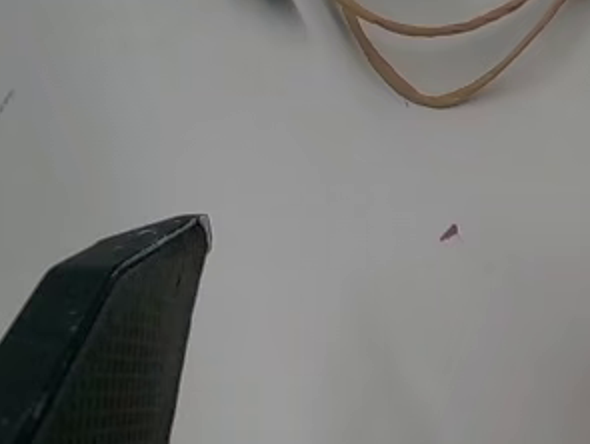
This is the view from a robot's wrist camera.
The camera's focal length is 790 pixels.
1. What's the range from the camera to the spot at (115, 371)?
roughly 7.7 centimeters
2. From this vantage point, how far off is the spot at (361, 331)?
roughly 22.8 centimeters
3. Say whether the spot at (453, 73) is located less than 50 centimeters from the camera that shot this.
yes
4. Does the gap between the lens and the spot at (451, 281) exceed 44 centimeters?
no
5. Tell me the distance between the camera and the spot at (429, 443).
roughly 21.4 centimeters
6. What's the range from the camera to the spot at (547, 295)?
roughly 22.6 centimeters
7. I'd like the distance from the camera to the spot at (527, 247).
roughly 23.3 centimeters
